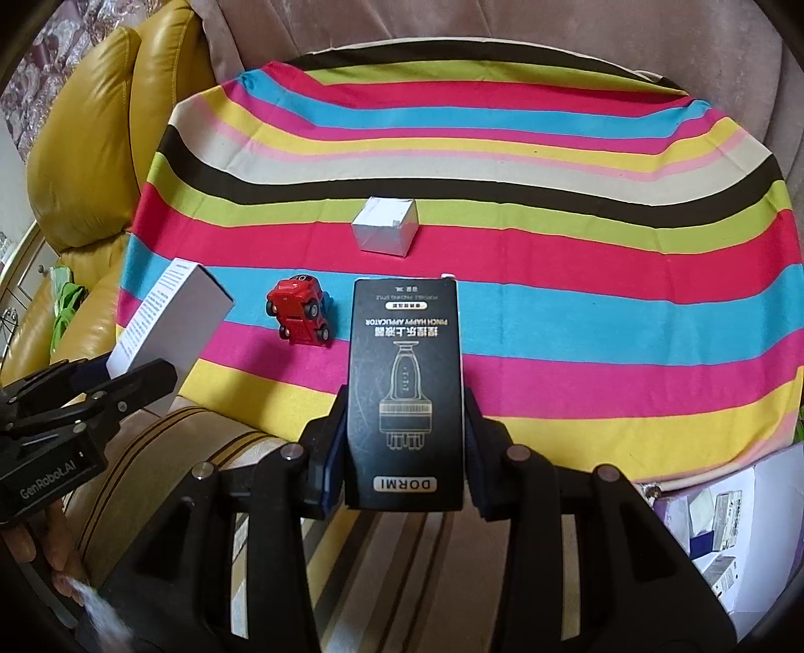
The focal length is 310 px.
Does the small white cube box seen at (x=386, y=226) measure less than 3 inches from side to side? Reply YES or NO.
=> YES
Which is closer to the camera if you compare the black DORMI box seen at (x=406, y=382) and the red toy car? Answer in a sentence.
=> Looking at the black DORMI box seen at (x=406, y=382) and the red toy car, the camera sits closer to the black DORMI box.
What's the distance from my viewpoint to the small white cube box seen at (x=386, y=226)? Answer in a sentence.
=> The depth of the small white cube box seen at (x=386, y=226) is 9.6 inches.
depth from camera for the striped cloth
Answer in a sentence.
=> The striped cloth sits 8.6 inches from the camera.
